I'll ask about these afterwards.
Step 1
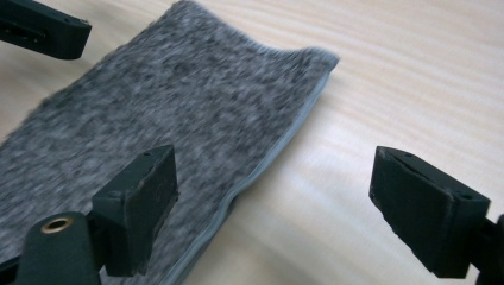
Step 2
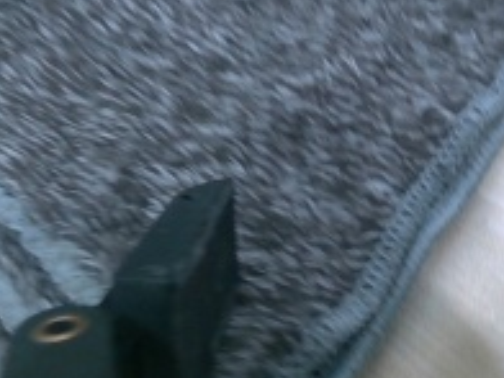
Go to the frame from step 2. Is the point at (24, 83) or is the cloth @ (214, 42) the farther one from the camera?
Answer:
the cloth @ (214, 42)
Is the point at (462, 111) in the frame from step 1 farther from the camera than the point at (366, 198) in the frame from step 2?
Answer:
yes
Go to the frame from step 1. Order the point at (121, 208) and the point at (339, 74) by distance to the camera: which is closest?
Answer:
the point at (121, 208)
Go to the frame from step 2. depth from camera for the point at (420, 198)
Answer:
11.4 centimetres
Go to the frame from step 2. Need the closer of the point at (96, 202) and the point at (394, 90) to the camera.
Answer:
the point at (96, 202)
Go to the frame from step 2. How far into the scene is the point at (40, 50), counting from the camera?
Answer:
13.2 centimetres
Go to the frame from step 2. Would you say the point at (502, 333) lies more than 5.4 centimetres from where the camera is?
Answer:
yes
